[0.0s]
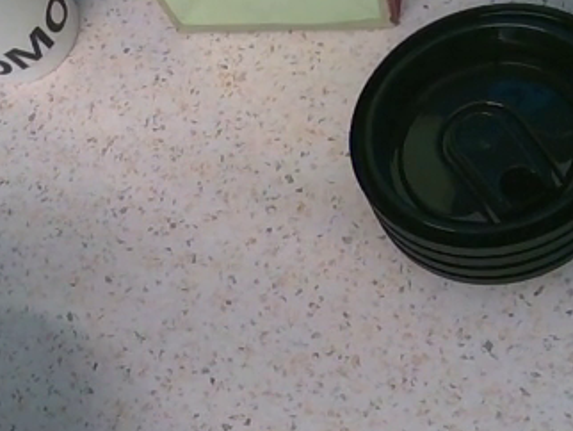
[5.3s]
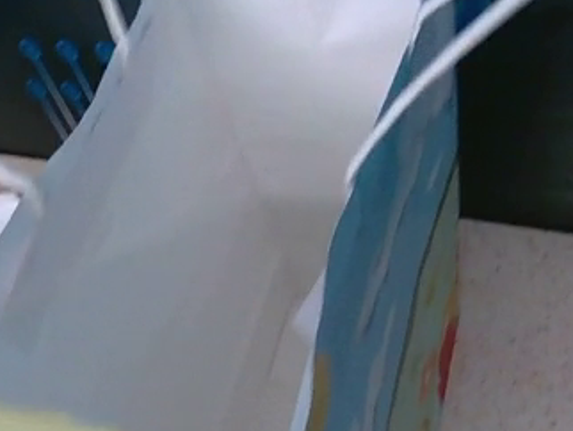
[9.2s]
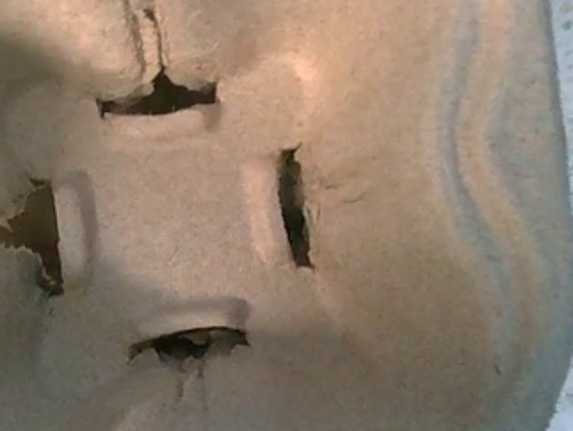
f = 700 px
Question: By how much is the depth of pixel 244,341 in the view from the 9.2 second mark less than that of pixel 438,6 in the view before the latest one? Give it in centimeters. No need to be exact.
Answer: 11cm

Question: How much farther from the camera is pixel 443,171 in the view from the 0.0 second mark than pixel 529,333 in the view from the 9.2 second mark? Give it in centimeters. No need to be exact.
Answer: 16cm

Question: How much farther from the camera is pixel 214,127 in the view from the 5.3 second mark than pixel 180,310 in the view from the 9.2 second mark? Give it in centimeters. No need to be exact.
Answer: 22cm

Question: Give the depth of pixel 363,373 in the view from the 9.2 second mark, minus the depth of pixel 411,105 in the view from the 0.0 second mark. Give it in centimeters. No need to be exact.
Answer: -16cm

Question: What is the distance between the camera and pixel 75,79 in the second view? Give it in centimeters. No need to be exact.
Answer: 54cm

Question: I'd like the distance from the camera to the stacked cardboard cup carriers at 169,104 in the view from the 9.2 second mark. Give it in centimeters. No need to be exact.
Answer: 12cm

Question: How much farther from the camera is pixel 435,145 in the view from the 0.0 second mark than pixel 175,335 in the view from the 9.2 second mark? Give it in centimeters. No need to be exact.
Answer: 14cm

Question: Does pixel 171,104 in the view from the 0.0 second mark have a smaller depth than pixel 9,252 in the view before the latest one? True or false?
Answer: false

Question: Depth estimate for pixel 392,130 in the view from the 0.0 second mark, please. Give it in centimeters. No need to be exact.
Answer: 26cm

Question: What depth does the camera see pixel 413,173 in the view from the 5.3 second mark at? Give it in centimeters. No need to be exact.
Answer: 26cm

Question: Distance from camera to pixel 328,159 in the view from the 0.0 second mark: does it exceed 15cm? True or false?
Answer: true

